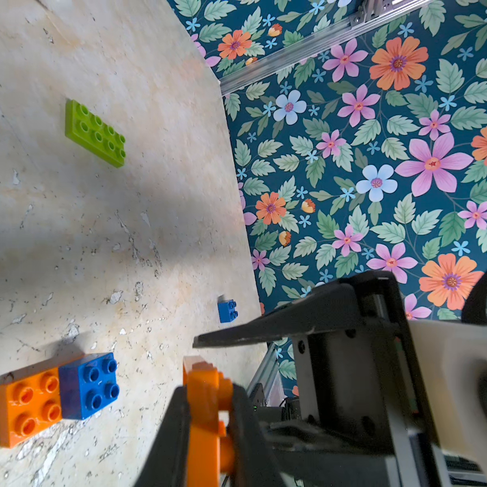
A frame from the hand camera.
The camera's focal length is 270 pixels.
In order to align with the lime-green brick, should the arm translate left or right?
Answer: Left
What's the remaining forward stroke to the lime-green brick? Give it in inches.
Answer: 8.0in
